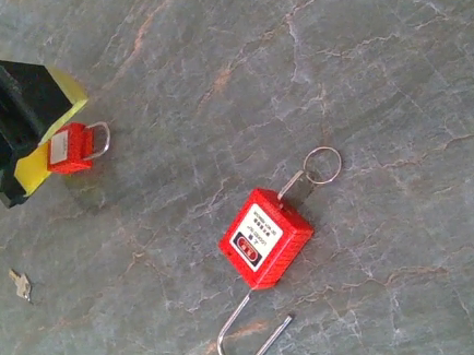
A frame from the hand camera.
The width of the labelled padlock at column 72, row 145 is 5.5 centimetres.
